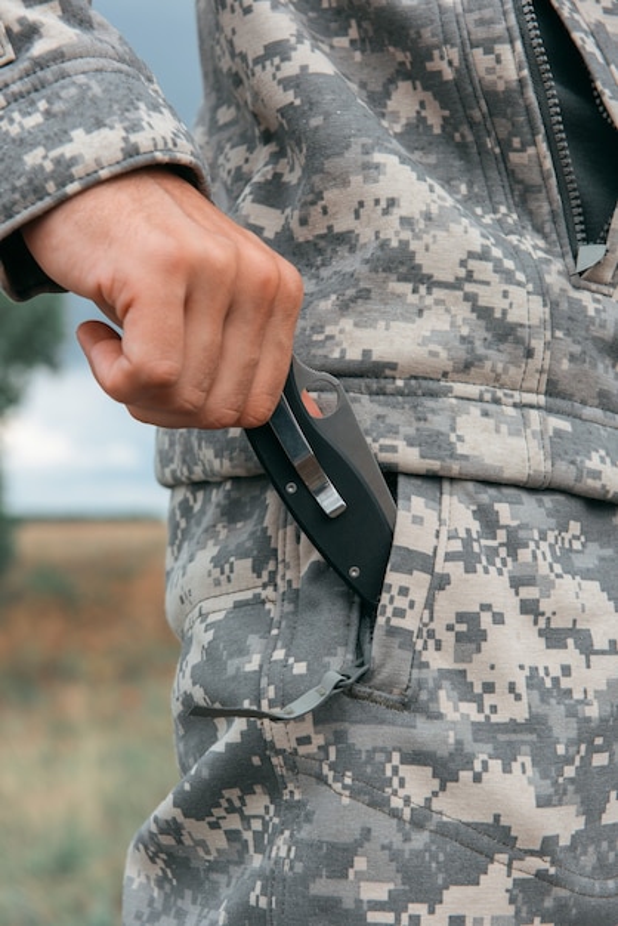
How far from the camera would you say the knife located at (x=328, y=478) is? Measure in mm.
666 mm.

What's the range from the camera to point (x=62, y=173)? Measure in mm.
614 mm.

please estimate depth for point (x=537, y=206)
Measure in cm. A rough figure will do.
71 cm.

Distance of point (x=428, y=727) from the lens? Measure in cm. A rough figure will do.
66 cm.

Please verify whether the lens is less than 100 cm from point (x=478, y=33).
Yes.

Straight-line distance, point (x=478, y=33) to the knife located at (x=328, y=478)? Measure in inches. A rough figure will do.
7 in.

